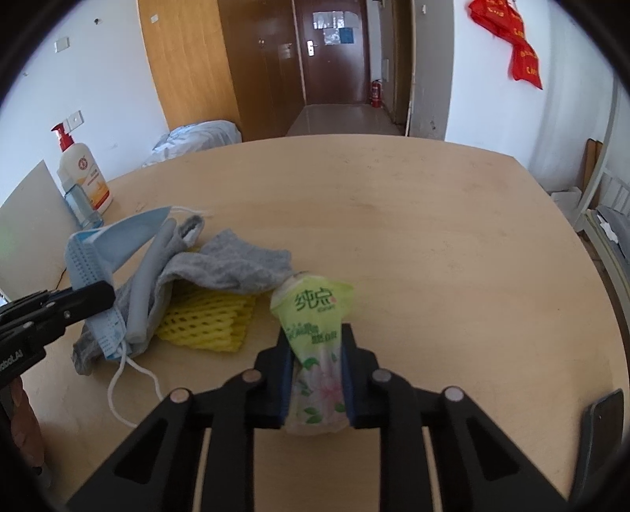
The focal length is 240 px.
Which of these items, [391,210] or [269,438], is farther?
[391,210]

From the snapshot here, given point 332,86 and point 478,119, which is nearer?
point 478,119

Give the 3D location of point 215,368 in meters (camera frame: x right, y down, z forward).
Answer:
(-0.061, 0.061, 0.129)

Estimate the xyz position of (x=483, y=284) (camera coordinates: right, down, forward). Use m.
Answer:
(0.126, 0.012, 0.149)

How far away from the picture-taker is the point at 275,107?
6.165 feet

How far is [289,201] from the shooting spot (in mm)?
227

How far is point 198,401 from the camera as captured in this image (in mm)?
68

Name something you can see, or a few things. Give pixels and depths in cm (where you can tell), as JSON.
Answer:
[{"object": "small clear blue bottle", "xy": [81, 209]}, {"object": "white pump bottle", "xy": [85, 173]}, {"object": "crumpled grey cloth", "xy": [232, 268], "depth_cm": 12.4}, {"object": "yellow foam net sleeve", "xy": [209, 323]}, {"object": "green tissue packet", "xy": [313, 315], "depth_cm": 10.6}]

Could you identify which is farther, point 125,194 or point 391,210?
point 125,194

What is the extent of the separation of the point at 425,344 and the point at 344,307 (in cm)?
6.0

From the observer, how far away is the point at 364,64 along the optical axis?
99.59 inches

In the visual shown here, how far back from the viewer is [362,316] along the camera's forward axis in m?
0.146

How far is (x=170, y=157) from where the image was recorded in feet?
3.467

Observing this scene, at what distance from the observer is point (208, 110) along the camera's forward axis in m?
1.218

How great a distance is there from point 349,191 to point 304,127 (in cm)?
270.1

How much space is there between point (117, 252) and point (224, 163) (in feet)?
0.731

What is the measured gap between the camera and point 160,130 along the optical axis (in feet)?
3.996

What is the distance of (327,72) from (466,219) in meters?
3.803
